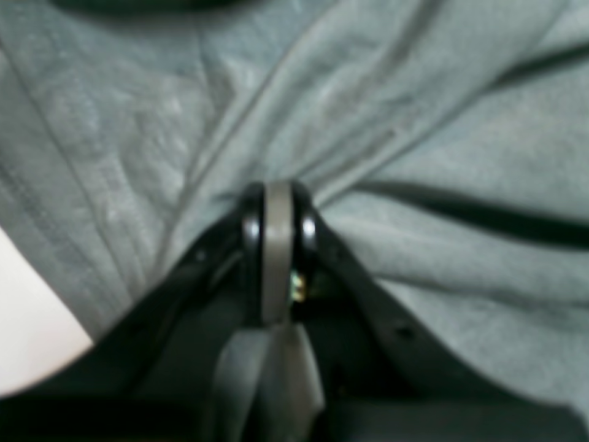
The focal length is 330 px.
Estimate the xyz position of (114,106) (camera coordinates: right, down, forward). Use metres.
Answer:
(-0.069, -0.044, 0.122)

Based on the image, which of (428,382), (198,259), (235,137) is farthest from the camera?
(235,137)

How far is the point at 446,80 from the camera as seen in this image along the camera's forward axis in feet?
0.385

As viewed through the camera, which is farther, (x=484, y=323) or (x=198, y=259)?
(x=484, y=323)

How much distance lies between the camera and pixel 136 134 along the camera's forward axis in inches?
4.82

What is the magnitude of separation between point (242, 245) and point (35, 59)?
0.352ft

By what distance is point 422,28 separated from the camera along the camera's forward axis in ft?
0.379

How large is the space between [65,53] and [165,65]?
37 millimetres

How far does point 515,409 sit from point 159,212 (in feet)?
0.380

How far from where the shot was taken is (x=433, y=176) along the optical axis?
12.1 cm

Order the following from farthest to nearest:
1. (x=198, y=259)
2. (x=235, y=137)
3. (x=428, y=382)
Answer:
(x=235, y=137) > (x=198, y=259) > (x=428, y=382)

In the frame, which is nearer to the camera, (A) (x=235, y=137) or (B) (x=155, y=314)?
(B) (x=155, y=314)

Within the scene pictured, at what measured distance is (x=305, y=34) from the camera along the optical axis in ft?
0.374

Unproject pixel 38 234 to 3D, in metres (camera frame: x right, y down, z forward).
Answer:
(-0.102, 0.005, 0.124)

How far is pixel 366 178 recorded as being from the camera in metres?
0.121

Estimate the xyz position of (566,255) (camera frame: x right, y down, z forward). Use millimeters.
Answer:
(93, 12, 121)

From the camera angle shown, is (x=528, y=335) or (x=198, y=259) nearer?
(x=198, y=259)

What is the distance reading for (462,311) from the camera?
0.125 metres

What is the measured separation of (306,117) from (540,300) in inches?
4.10

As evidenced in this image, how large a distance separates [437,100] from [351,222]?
0.051 meters

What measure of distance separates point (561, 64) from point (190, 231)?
14.2 centimetres

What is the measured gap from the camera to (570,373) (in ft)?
0.408

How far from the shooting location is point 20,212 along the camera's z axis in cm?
12.3
